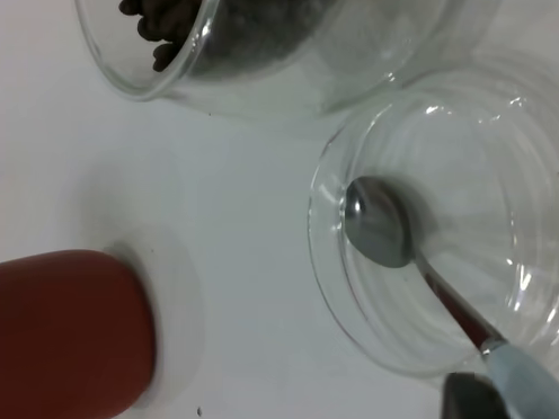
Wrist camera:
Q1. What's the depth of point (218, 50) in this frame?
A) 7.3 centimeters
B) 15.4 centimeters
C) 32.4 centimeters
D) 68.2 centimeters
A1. B)

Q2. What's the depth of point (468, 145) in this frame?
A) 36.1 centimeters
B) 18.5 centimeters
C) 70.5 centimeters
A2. B)

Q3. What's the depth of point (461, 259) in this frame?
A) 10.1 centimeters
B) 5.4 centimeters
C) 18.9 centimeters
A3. C)

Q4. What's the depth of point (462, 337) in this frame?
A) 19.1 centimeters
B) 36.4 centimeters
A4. A)

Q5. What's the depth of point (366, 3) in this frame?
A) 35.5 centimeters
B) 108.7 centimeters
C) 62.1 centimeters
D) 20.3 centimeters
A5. D)

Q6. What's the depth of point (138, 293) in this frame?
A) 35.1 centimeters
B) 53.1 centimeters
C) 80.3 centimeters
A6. A)

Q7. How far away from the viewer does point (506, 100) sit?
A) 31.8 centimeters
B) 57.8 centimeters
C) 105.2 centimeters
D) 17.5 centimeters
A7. D)

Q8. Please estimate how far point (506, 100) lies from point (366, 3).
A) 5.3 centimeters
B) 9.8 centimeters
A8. A)

